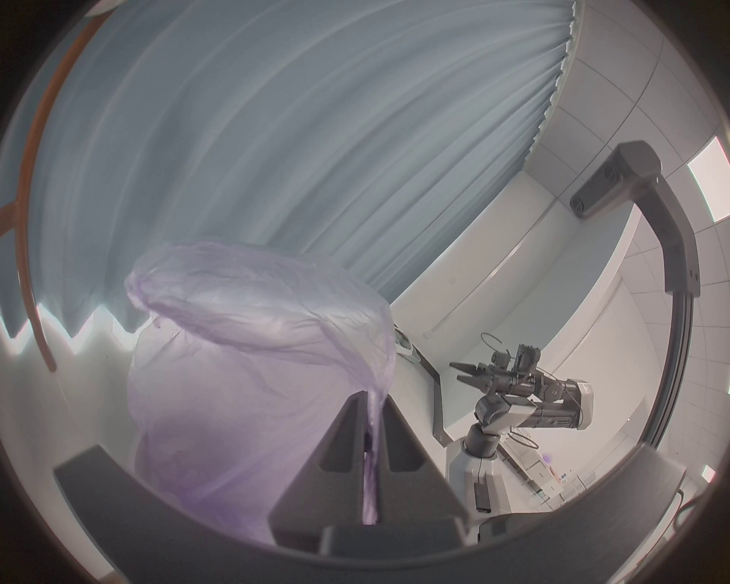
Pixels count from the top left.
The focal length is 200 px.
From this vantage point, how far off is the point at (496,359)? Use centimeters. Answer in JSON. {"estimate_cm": 38.2}
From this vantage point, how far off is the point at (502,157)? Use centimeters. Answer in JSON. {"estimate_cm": 106.8}
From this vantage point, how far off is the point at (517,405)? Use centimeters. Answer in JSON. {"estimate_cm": 33.2}
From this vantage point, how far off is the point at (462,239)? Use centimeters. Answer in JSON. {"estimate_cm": 200.5}
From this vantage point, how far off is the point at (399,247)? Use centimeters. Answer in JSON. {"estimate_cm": 119.8}
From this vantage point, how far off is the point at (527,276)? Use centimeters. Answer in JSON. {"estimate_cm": 178.6}
